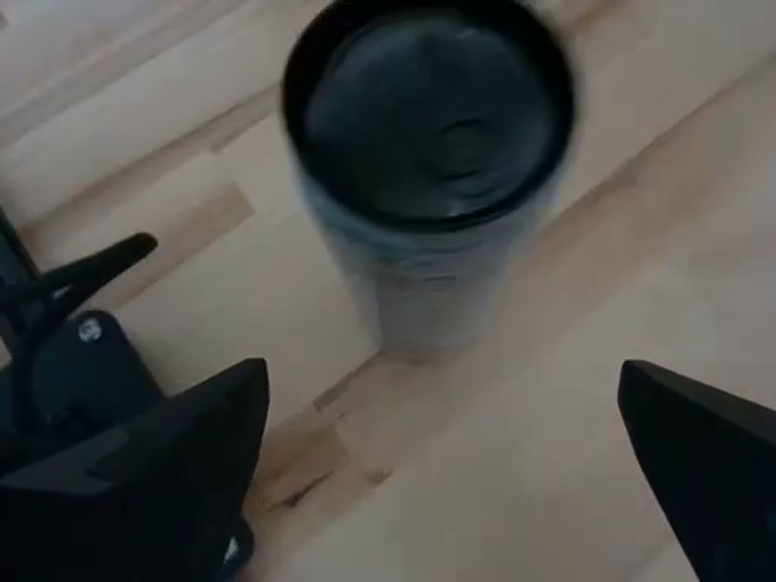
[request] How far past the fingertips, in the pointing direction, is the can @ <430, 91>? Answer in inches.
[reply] 0.3 in.
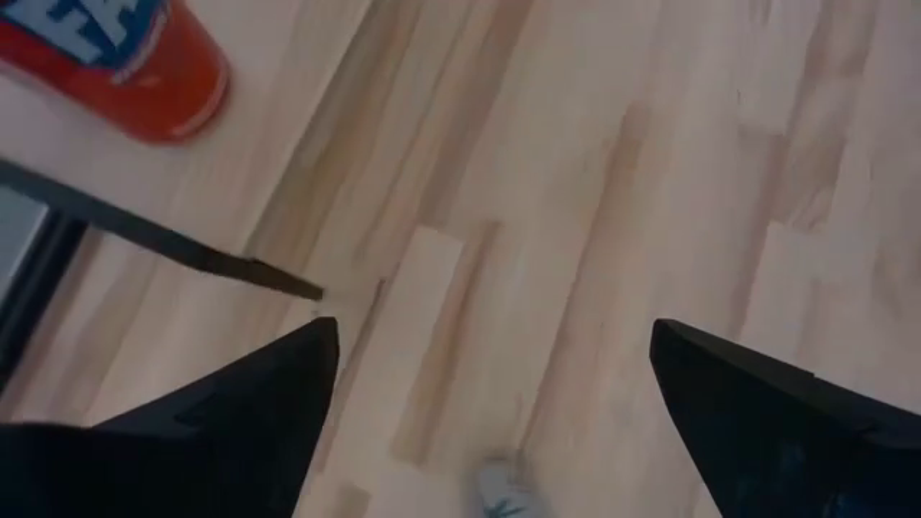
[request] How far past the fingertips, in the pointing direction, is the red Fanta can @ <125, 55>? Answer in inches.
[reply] 3.4 in.
